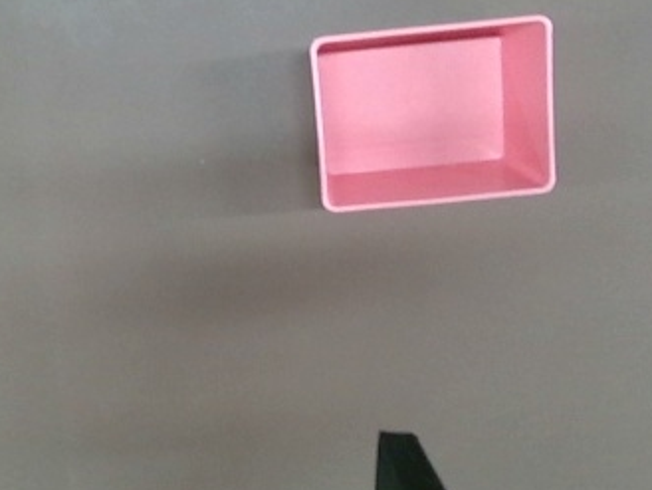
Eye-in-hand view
Is it the surface at (66,123) or the surface at (549,489) that's closer to the camera?
Answer: The surface at (66,123)
Please report the distance between the lens and the surface at (508,221). Give it in cm.
Answer: Approx. 57.6 centimetres
For this image, determine the depth of the surface at (611,451). Give it in cm.
Answer: Approx. 63.5 centimetres
How far is it from the surface at (611,451) over to the surface at (508,221)? Give it in cm.
Answer: Approx. 20.1 centimetres
How far would I have to move to get from the surface at (272,127) to the surface at (549,489) in a straight line? Give it in cm.
Answer: Approx. 35.3 centimetres
depth of the surface at (272,127)
Give it in cm.
Answer: Approx. 53.8 centimetres
Less than 73 centimetres from the camera: is that where the surface at (42,68) is? Answer yes or no.
Answer: Yes
